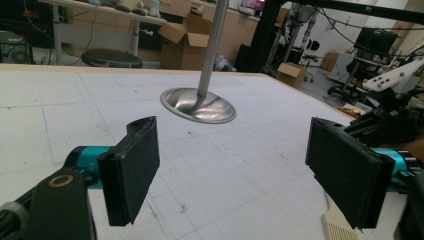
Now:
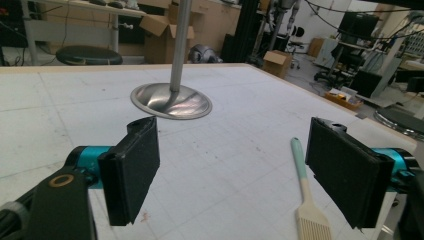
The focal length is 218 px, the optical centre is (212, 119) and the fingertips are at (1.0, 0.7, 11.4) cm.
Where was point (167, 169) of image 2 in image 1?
[199, 168]
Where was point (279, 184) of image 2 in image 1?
[305, 190]
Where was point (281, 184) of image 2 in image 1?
[306, 190]
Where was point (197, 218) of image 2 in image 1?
[231, 214]
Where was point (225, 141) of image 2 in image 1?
[251, 146]
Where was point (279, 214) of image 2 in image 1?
[306, 217]
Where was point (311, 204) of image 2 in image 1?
[337, 211]
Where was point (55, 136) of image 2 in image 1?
[98, 130]
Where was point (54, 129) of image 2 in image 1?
[96, 124]
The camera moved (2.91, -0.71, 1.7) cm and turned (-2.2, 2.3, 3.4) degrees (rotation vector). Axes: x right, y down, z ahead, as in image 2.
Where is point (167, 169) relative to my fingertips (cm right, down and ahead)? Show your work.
Same point in image 1: (199, 168)
Lens distortion: small
With the camera's turn undone = (199, 168) rotated by (2.2, -2.3, -3.4) degrees = (193, 160)
Shift in x = 193 - 167 = 26 px
Pixels from centre = 193 - 212 = -19 px
Depth = (focal length × move right - pixels from centre × move ahead) / shift = (218 × 2.91 - (-19) × 1.7) / 26 = (634.38 - (-32.3)) / 26 = 666.68 / 26 = 25.6 cm
Right of the camera = (x - centre x) × depth / focal length = (167 - 212) × 25.6 / 218 = -5.3 cm
Down from the camera = (y - centre y) × depth / focal length = (169 - 119) × 25.6 / 218 = 5.9 cm
Offset = (right, down, depth) - fingertips = (-5.3, 5.9, 25.6) - (1.0, 0.7, 11.4) = (-6.3, 5.2, 14.2) cm
Is that point where the fingertips would close? no
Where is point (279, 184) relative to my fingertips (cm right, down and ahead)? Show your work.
Same point in image 1: (305, 190)
Lens distortion: small
With the camera's turn undone = (305, 190) rotated by (2.2, -2.3, -3.4) degrees = (298, 175)
Shift in x = 298 - 279 = 19 px
Pixels from centre = 298 - 212 = 86 px
Depth = (focal length × move right - pixels from centre × move ahead) / shift = (218 × 2.91 - 86 × 1.7) / 19 = (634.38 - 146.2) / 19 = 488.18 / 19 = 25.7 cm
Right of the camera = (x - centre x) × depth / focal length = (279 - 212) × 25.7 / 218 = 7.9 cm
Down from the camera = (y - centre y) × depth / focal length = (184 - 119) × 25.7 / 218 = 7.7 cm
Offset = (right, down, depth) - fingertips = (7.9, 7.7, 25.7) - (1.0, 0.7, 11.4) = (6.9, 7.0, 14.3) cm
Is that point where the fingertips would close? no
